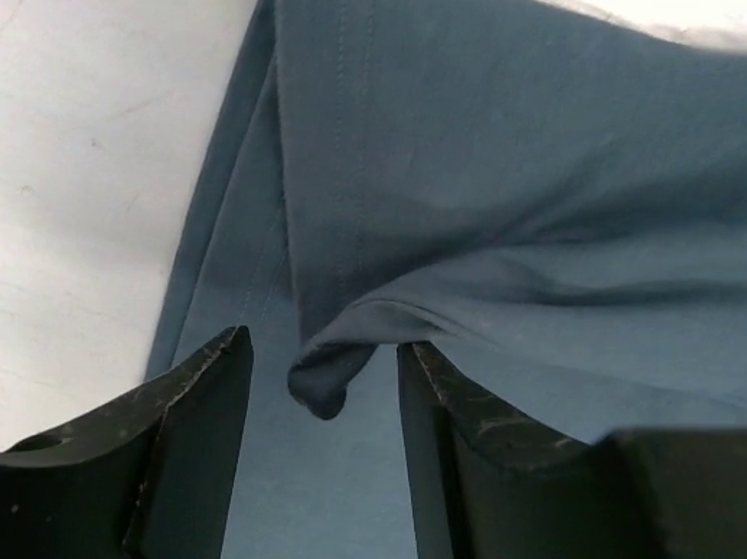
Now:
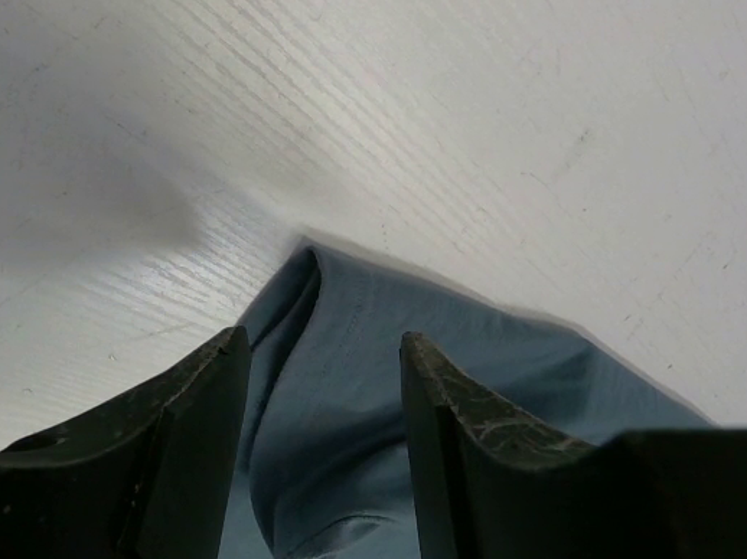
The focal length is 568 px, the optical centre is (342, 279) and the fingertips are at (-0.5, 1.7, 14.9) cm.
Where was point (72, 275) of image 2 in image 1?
[23, 38]
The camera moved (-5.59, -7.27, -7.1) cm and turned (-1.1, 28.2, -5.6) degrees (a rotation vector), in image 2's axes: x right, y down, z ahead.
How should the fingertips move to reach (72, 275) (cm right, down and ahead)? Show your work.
Match in image 1: (23, 38)
Lens distortion: small
Corrected for the turn = (23, 38) rotated by (1.1, -28.2, 5.6) degrees = (-505, -194)
Disparity in x = -505 - 72 = -577 px
Pixels from centre = -505 - 342 = -847 px
Depth = (focal length × move right - pixels from centre × move ahead) / disparity = (568 × (-5.59) - (-847) × (-7.1)) / (-577) = (-3175.12 - 6013.7) / (-577) = -9188.82 / (-577) = 15.9 cm
Right of the camera = (x - centre x) × depth / focal length = (72 - 342) × 15.9 / 568 = -7.6 cm
Down from the camera = (y - centre y) × depth / focal length = (275 - 279) × 15.9 / 568 = -0.1 cm
From the fingertips = (right, down, depth) - fingertips = (-7.6, -0.1, 15.9) - (-0.5, 1.7, 14.9) = (-7.1, -1.8, 1.0) cm
Would the fingertips close on that exact spot? no
